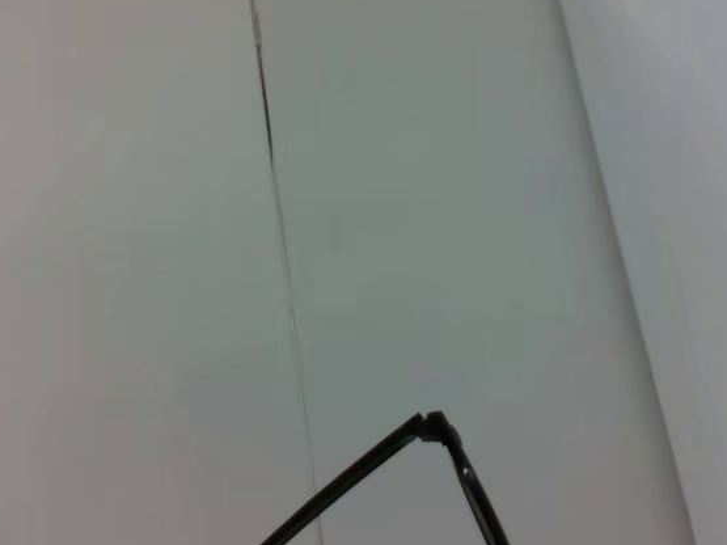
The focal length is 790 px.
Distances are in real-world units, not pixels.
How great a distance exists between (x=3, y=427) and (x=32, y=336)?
75mm

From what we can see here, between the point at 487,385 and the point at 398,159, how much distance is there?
222 mm

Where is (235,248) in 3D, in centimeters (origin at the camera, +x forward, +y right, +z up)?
(69.2, -11.2, 2.1)

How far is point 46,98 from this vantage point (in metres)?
0.694

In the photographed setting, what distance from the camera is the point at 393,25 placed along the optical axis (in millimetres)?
762

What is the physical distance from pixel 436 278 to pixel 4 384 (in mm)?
371

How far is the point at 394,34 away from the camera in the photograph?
760 millimetres

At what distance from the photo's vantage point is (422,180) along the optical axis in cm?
73.5

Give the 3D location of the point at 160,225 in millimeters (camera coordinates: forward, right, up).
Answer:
(686, -175, 40)

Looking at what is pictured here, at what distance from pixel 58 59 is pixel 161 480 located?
1.228 feet

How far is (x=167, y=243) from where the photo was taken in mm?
684

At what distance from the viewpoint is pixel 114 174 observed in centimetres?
68.9

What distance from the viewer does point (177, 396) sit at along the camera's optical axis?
0.658 metres

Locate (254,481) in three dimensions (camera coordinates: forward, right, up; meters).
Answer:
(0.654, -0.089, -0.172)

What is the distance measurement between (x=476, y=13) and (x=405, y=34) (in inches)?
2.98

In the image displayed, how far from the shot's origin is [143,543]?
0.633 m

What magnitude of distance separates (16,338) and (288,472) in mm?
246

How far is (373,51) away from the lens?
2.471 feet
